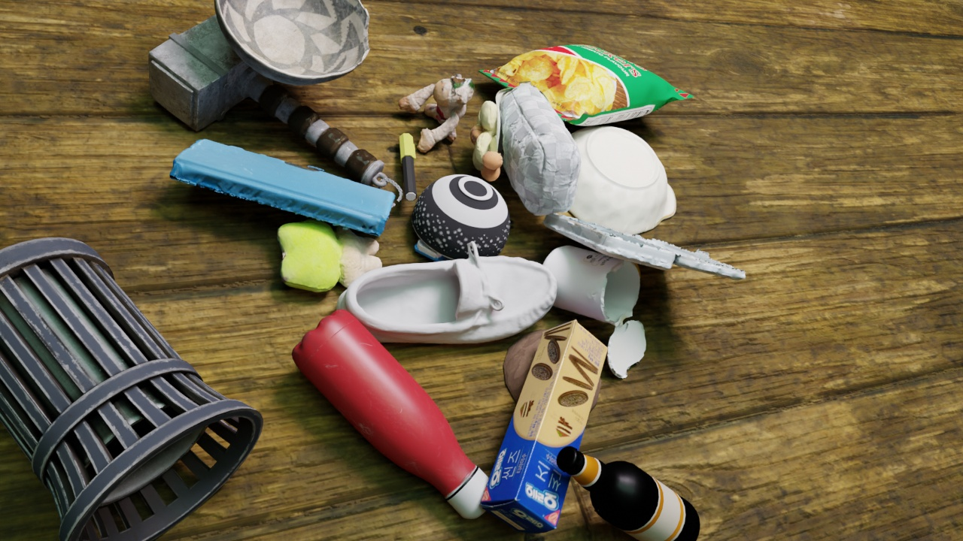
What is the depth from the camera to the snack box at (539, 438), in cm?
68.0
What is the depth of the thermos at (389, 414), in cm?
66.9
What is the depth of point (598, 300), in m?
0.78
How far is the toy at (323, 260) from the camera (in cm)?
76.5
